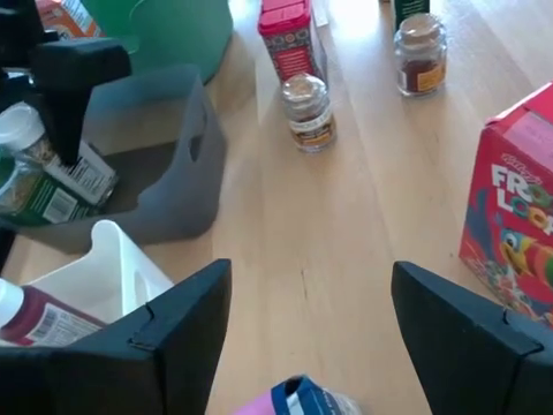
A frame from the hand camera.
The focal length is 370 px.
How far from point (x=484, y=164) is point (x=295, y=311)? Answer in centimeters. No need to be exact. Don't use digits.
fifteen centimetres

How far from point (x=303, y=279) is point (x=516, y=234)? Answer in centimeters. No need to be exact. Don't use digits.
fourteen centimetres

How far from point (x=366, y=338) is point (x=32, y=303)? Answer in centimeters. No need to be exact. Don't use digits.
twenty-one centimetres

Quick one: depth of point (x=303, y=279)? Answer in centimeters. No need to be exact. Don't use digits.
twenty-seven centimetres

